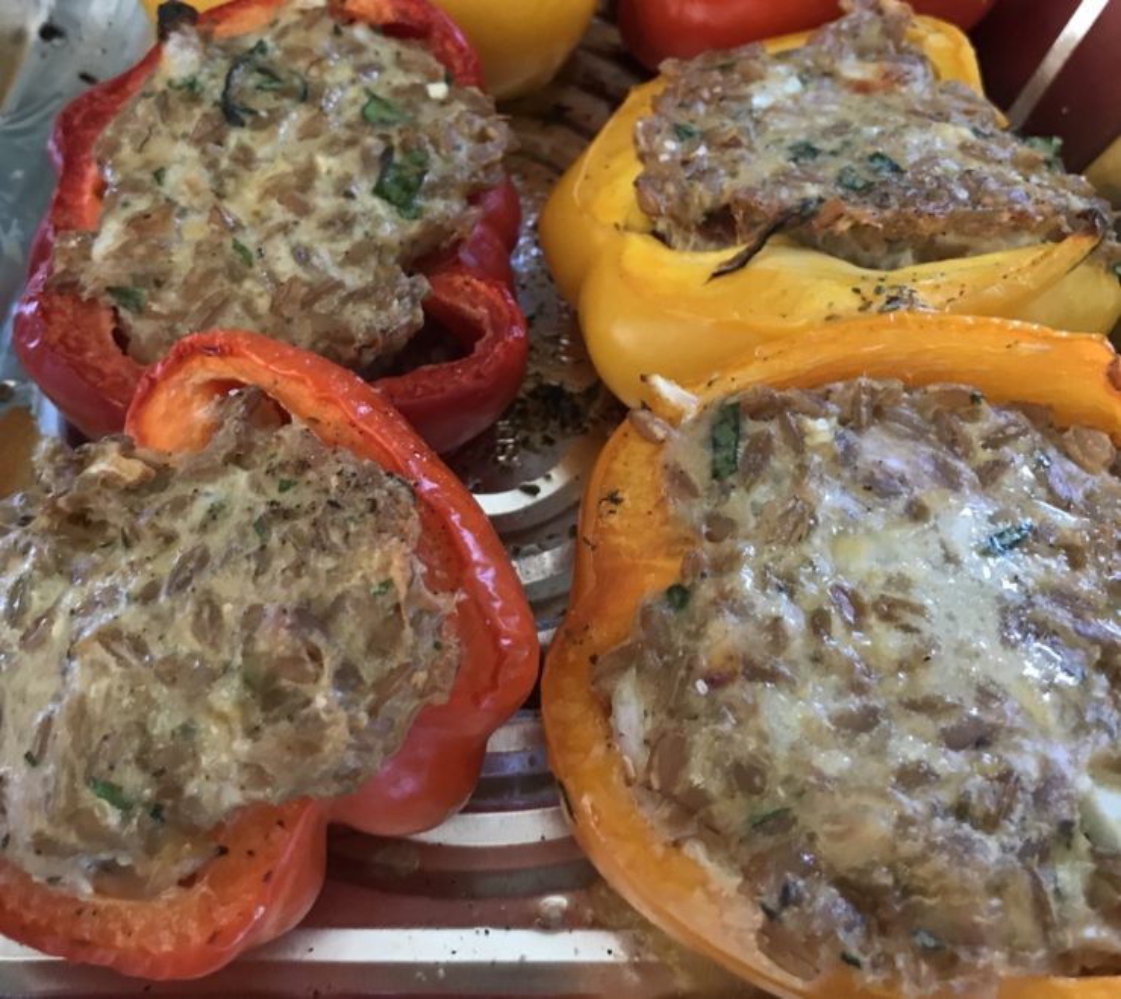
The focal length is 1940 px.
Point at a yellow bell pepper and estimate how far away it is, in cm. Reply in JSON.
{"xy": [782, 276], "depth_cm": 30.1}
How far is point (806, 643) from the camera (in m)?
0.264
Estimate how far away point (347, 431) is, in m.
0.273
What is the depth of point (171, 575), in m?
0.265
